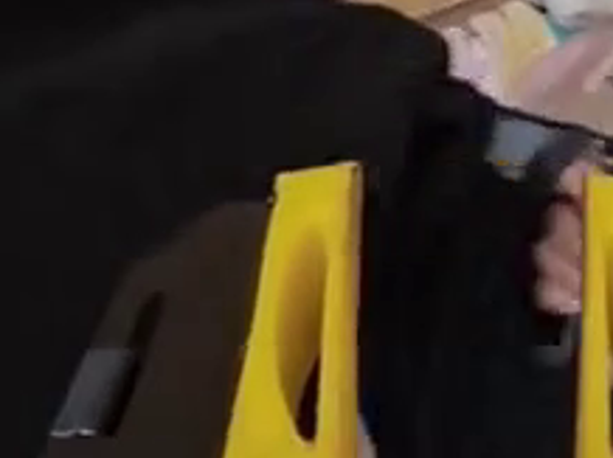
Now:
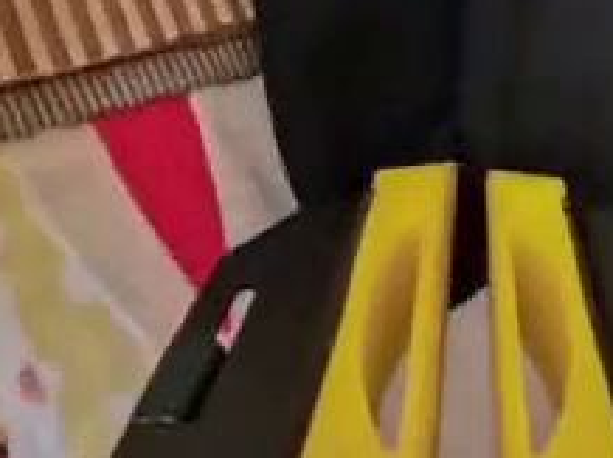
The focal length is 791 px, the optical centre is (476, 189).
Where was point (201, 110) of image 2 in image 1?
out of view
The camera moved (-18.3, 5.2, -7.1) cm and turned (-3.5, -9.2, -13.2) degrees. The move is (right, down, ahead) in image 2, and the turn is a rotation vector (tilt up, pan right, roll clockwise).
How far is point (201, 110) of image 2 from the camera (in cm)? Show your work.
In image 1: out of view, so can't triangulate
Depth ~ 21.1 cm
